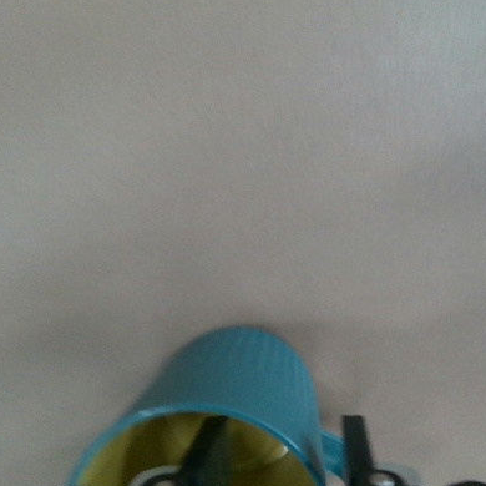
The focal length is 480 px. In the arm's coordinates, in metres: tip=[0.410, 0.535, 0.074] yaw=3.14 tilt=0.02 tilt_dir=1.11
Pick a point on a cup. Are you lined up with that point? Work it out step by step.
Cup: pixel (239, 368)
Going straight down, the gripper lands at: (293, 368)
Gap right in the image: about -0.017 m
Gap up in the image: about 0.020 m
Image right, in the arm's axes = (cos(yaw), sin(yaw)) = (cos(3.14), sin(3.14)) = (-1.000, 0.002)
Image up, in the arm's axes = (-sin(yaw), cos(yaw)) = (-0.002, -1.000)
Move = gap right * image right + gap up * image up = -0.017 * (-1.000, 0.002) + 0.020 * (-0.002, -1.000) = (0.017, -0.020) m
Goal = tip + move = (0.410, 0.535) + (0.017, -0.020) = (0.427, 0.515) m
Length of the move = sqrt(0.017^2 + (-0.020)^2) = 0.026 m
Lined up (within 0.02 m)? 0.026 >= 0.02, so no
